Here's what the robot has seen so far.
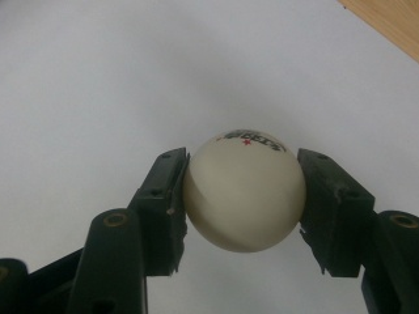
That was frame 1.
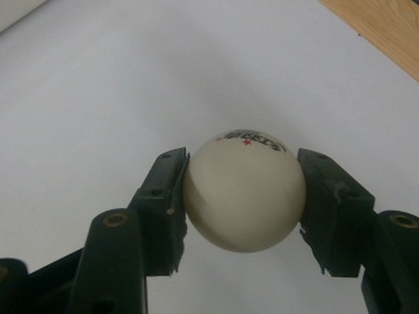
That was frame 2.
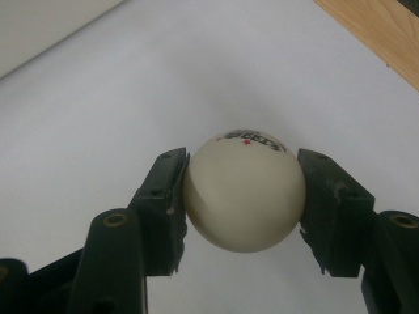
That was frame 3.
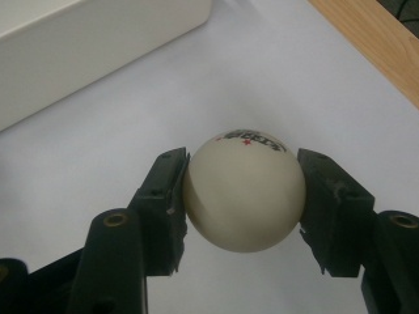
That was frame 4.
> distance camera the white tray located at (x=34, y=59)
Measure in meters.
around 0.210 m
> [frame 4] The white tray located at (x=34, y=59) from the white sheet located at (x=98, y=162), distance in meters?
around 0.095 m
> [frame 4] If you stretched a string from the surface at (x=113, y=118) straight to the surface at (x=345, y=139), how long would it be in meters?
around 0.224 m
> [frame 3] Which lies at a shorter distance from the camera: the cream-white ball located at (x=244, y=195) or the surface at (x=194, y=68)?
the cream-white ball located at (x=244, y=195)
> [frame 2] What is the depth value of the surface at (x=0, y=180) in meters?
around 0.221 m
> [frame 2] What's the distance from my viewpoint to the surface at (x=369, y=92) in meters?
around 0.253 m
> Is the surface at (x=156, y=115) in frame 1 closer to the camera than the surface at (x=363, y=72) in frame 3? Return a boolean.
true
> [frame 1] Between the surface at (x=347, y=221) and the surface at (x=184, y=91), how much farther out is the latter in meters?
around 0.164 m
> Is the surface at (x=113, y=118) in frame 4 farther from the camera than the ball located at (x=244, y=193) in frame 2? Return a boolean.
true
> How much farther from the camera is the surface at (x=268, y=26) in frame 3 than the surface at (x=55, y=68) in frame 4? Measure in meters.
0.051 m
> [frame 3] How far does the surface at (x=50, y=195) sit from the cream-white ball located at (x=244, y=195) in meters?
around 0.212 m
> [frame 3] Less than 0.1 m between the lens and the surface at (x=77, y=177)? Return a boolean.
false
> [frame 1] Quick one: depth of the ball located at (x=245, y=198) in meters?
around 0.073 m
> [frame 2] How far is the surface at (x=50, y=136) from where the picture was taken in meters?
around 0.231 m
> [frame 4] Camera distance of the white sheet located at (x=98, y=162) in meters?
around 0.256 m
